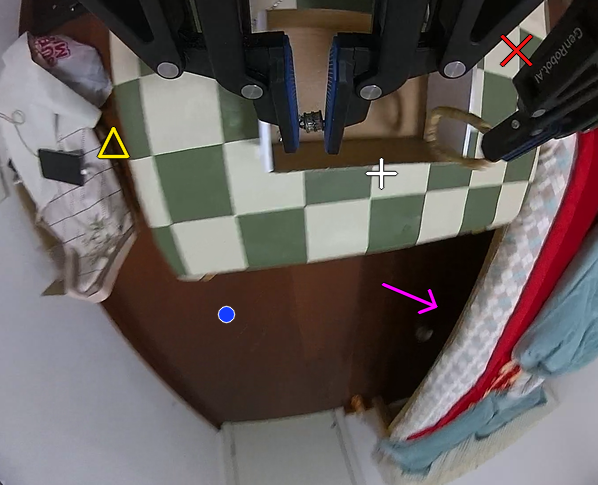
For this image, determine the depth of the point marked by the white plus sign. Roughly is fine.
about 29 cm
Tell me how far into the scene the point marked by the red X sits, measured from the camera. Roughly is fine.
about 21 cm
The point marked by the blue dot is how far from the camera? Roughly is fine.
about 104 cm
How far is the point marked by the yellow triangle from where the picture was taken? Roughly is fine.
about 60 cm
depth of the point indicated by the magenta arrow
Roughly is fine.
about 124 cm
